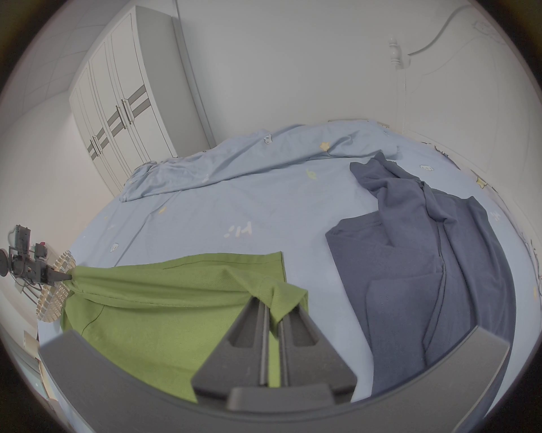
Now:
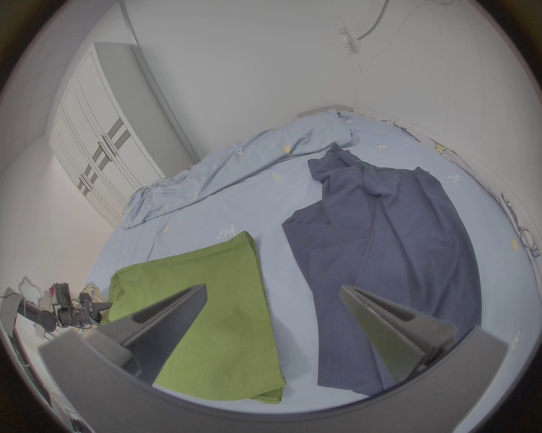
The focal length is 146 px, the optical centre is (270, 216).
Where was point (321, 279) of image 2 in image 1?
[385, 327]
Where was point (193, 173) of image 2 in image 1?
[208, 154]
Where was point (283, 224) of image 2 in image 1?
[327, 234]
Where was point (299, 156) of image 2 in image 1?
[337, 157]
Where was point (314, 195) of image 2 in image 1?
[364, 204]
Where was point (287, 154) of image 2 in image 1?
[324, 152]
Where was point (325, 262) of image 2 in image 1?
[390, 302]
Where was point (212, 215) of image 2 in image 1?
[223, 204]
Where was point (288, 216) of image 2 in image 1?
[332, 225]
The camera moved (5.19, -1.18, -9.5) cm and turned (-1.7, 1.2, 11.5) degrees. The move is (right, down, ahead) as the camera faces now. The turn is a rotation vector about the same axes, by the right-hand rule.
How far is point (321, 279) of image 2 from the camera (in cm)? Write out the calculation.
Match in image 1: (385, 327)
Lens distortion: too large to triangulate
Estimated depth ≈ 19.4 cm
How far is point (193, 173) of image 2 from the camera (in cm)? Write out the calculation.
Match in image 1: (208, 154)
Lens distortion: too large to triangulate
Estimated depth ≈ 64.1 cm
